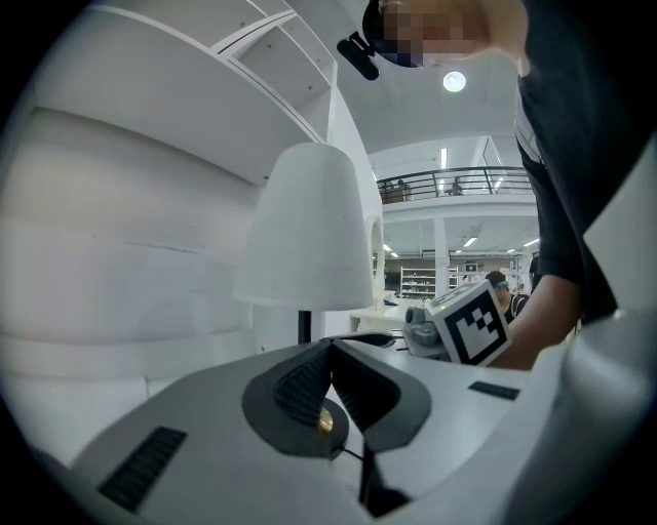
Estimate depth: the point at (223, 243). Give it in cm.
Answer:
Approximately 35 centimeters
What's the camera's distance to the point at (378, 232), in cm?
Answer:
Approximately 154 centimeters
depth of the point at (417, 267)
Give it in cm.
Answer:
Approximately 572 centimeters
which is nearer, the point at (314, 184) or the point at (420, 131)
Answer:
The point at (314, 184)
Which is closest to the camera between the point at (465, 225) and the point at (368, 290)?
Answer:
The point at (368, 290)
